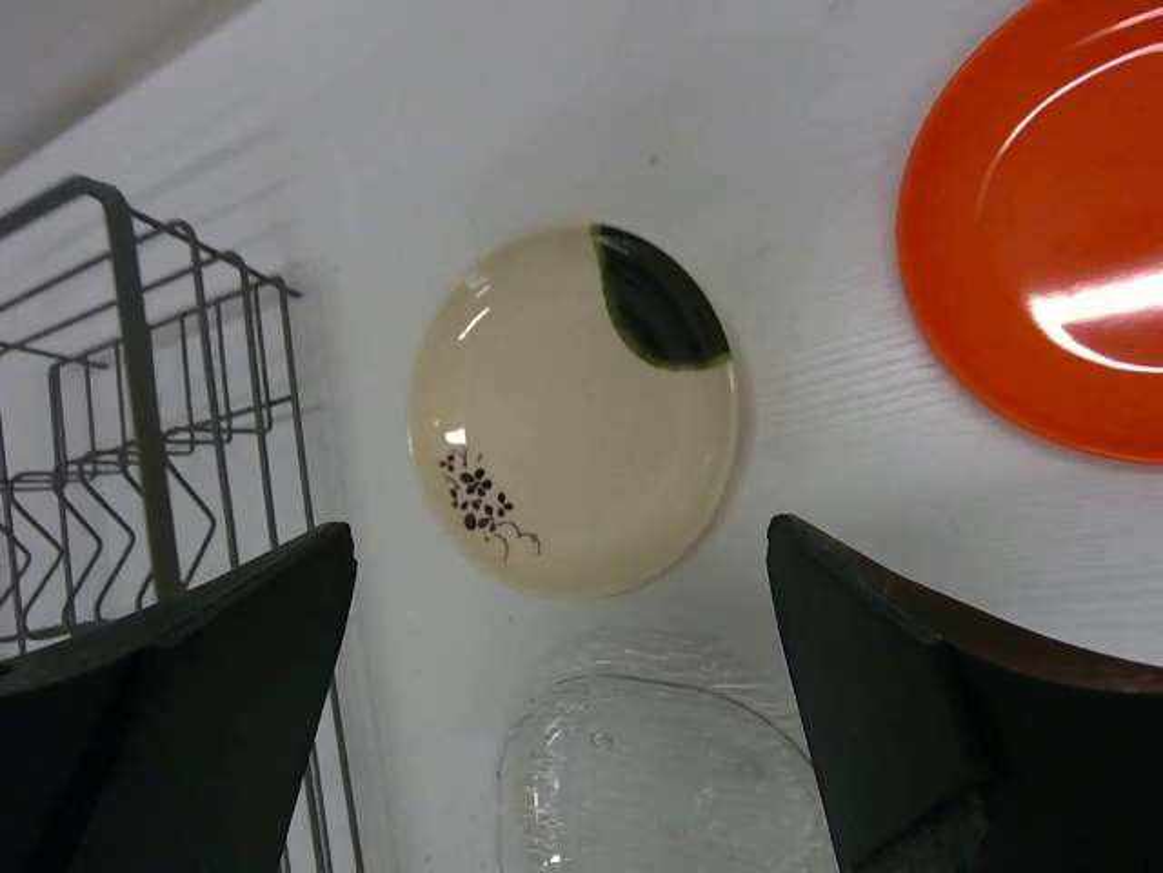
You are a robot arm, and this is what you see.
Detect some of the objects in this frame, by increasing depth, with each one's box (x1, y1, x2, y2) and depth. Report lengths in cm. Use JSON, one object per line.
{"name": "orange plate", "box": [898, 0, 1163, 464], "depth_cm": 22.7}
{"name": "black wire dish rack", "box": [0, 176, 365, 873], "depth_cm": 26.0}
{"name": "clear glass plate", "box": [498, 675, 836, 873], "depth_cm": 29.9}
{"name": "beige plate", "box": [409, 226, 738, 598], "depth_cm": 30.5}

